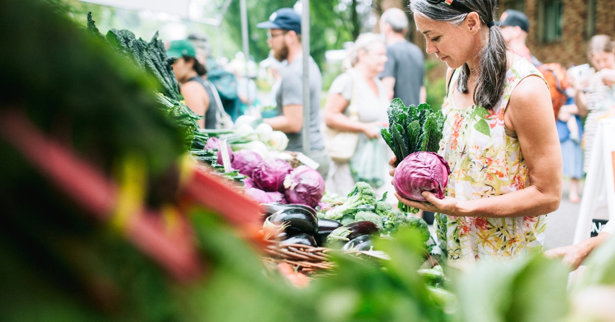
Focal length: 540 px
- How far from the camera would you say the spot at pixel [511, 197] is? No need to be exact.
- 153 cm
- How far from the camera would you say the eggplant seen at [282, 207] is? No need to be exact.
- 172 cm
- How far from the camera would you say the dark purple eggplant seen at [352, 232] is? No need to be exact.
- 164 cm
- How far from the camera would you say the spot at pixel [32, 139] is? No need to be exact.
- 60 cm
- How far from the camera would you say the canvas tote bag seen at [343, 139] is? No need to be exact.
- 304 cm
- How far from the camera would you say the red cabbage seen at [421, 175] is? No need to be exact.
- 150 cm
